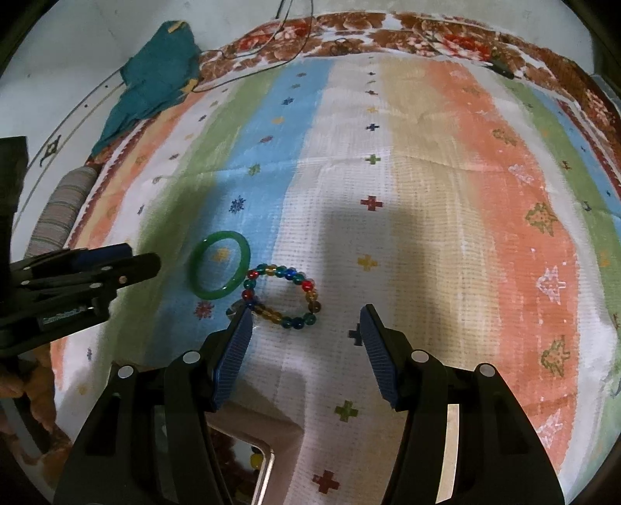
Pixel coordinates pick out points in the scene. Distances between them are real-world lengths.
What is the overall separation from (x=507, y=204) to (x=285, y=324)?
9.43 inches

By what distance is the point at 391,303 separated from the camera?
165mm

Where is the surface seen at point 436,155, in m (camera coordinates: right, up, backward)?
(0.137, 0.107, -0.217)

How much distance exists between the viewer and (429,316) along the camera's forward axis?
154 millimetres

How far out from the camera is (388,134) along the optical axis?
24.6 centimetres

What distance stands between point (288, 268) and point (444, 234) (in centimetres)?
13.6

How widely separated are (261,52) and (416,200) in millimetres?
704

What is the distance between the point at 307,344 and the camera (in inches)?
6.61

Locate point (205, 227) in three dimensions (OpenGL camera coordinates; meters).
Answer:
(-0.116, 0.030, -0.249)

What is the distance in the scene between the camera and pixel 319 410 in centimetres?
14.2

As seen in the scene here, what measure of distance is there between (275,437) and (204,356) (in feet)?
0.23

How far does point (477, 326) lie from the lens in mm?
141

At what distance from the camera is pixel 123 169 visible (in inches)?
16.09

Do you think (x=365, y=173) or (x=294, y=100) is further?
(x=294, y=100)

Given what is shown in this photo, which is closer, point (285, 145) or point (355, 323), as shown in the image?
point (355, 323)

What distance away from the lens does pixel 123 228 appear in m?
0.29

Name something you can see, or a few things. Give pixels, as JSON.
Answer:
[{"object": "bead bracelet", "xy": [281, 295]}, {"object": "box", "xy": [248, 469]}, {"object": "striped roll", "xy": [64, 209]}, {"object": "bangle", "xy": [220, 269]}]

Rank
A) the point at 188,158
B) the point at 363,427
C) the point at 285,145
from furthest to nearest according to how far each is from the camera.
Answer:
the point at 188,158
the point at 285,145
the point at 363,427
